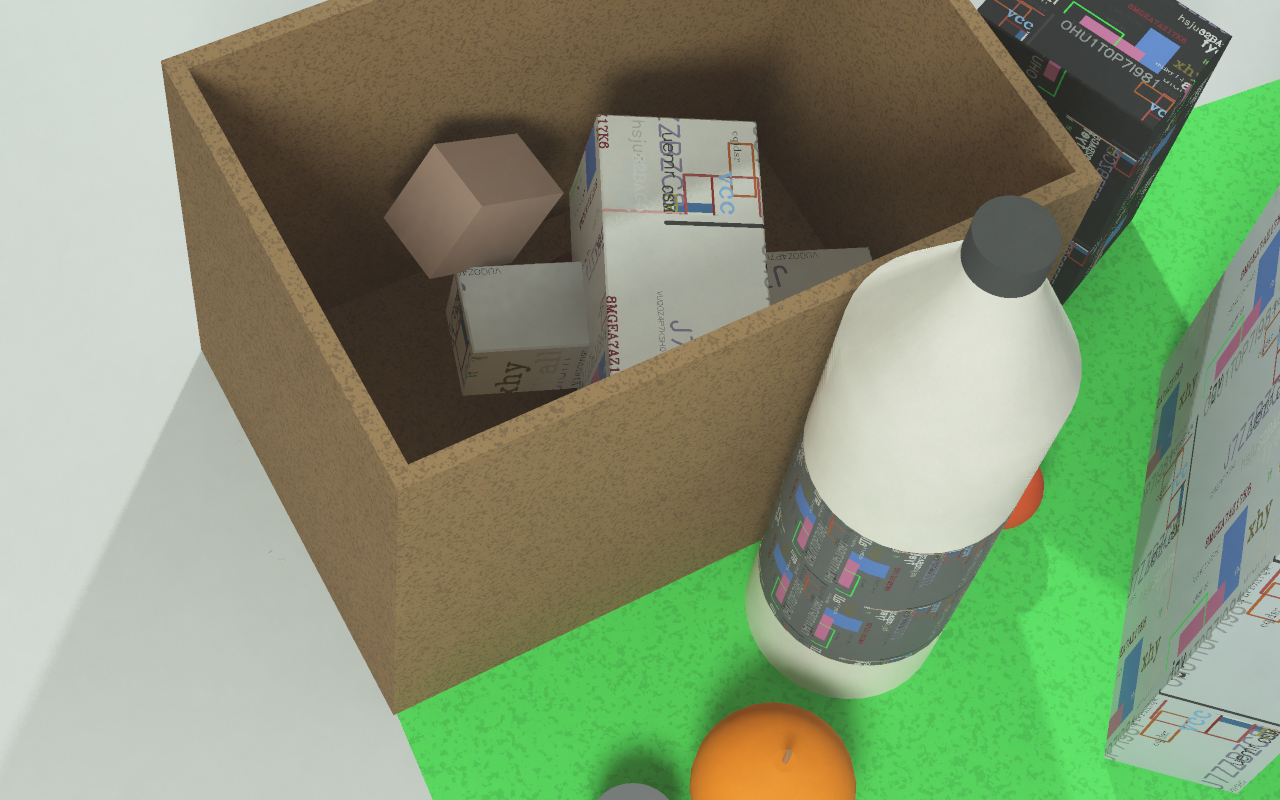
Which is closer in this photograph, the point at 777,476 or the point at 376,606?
the point at 376,606

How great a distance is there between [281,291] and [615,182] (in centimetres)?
17.7

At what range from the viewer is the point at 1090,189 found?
0.86 m

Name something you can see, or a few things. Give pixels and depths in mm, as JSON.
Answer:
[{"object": "box", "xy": [665, 234], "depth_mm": 919}, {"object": "block", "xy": [472, 204], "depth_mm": 913}]

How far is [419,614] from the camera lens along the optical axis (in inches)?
34.17

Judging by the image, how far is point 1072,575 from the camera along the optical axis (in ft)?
3.34

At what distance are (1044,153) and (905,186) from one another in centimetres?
12.2

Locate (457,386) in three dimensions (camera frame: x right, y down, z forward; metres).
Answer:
(-0.084, -0.006, 1.028)

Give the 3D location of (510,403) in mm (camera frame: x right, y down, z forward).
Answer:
(-60, 2, 1027)

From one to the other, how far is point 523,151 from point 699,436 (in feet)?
0.55

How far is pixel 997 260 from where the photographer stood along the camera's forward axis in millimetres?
721

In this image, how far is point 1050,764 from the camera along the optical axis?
97.3cm

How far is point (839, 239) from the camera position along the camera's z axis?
3.501ft

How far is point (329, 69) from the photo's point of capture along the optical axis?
2.888 ft

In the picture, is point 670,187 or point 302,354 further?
point 670,187

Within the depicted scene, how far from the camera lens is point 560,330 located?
0.94m

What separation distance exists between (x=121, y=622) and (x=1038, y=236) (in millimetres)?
450

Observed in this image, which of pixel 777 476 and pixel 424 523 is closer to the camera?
pixel 424 523
